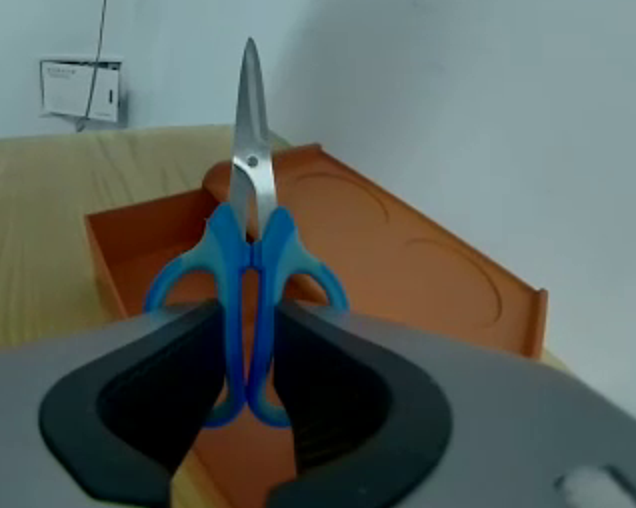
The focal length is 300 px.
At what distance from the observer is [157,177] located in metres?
0.302

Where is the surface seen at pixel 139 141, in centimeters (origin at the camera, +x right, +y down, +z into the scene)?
(-24.1, -14.3, 33.8)

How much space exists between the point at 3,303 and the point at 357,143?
0.398 meters

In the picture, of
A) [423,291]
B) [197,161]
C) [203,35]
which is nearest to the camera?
[423,291]

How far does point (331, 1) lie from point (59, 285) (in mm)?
449

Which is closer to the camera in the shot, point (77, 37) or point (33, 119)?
point (77, 37)

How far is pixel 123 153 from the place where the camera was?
12.17 inches

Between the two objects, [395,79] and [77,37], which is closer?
[395,79]

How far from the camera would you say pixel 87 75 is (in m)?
0.706

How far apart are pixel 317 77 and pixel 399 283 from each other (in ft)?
1.053

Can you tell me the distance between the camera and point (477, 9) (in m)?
0.222

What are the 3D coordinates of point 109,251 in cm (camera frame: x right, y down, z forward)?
(-15.0, 0.6, 19.1)

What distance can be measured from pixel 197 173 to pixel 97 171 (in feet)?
0.394

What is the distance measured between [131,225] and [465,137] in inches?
12.36

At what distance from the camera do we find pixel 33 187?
21.5 centimetres

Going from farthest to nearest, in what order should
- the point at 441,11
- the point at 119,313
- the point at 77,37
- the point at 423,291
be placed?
the point at 77,37 → the point at 441,11 → the point at 423,291 → the point at 119,313

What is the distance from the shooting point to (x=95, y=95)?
0.765m

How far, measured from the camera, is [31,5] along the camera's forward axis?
44.3 centimetres

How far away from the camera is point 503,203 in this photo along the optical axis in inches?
11.15

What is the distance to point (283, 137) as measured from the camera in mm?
463

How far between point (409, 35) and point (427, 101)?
7.8 centimetres

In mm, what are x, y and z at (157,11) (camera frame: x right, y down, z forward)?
(-464, -705, 608)

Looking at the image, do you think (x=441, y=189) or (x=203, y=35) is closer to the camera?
(x=441, y=189)
